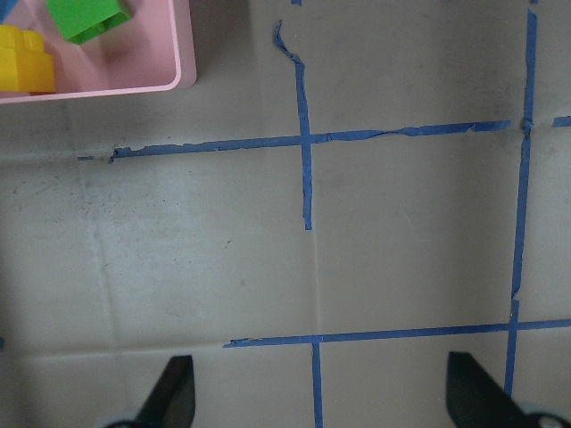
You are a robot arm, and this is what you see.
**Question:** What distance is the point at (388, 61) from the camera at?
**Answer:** about 43.0 cm

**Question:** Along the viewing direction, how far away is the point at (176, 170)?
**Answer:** about 45.9 cm

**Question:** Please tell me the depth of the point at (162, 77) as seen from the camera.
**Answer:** about 43.3 cm

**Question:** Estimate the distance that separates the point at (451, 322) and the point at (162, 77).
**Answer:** about 43.2 cm

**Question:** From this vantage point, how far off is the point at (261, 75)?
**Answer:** about 43.4 cm

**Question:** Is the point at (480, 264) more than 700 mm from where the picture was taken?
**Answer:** nope

